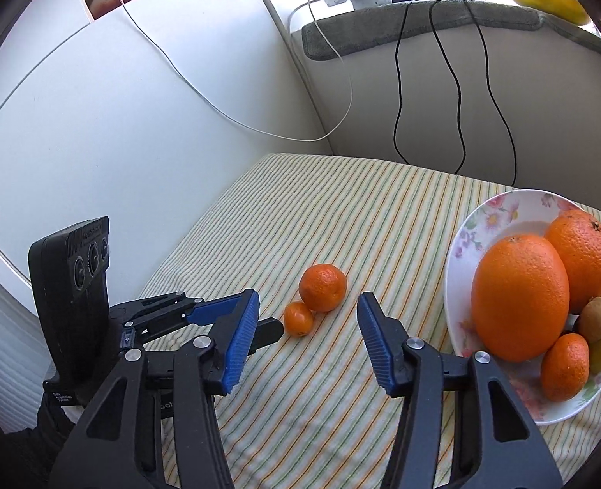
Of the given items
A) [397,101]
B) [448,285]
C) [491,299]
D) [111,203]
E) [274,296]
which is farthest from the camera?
[397,101]

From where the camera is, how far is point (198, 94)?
293 mm

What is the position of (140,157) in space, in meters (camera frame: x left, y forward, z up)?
(0.226, 0.267, 0.119)

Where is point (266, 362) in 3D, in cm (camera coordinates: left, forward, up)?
(2.8, 17.4, -9.4)

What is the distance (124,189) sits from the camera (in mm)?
263

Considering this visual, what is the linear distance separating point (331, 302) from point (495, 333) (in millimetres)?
114

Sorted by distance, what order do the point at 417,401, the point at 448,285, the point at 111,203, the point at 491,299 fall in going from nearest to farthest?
the point at 417,401
the point at 491,299
the point at 448,285
the point at 111,203

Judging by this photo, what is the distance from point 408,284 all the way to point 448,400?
0.310ft

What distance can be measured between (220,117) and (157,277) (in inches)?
10.72

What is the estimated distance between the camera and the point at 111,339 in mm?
115

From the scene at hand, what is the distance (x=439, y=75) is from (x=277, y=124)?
305 mm

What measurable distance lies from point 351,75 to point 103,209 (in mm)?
448

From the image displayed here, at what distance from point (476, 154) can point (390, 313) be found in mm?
329

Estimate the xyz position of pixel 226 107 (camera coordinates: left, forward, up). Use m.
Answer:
(0.123, 0.335, 0.223)

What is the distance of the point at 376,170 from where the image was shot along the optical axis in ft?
0.85

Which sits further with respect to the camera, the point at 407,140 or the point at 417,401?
the point at 407,140

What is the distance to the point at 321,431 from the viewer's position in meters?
0.12

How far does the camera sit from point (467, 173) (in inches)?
13.18

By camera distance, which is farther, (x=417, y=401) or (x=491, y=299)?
(x=491, y=299)

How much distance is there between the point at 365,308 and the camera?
0.339 feet

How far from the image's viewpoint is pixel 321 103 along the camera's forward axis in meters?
0.44

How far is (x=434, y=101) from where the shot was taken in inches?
10.78

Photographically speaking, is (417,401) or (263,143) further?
(263,143)
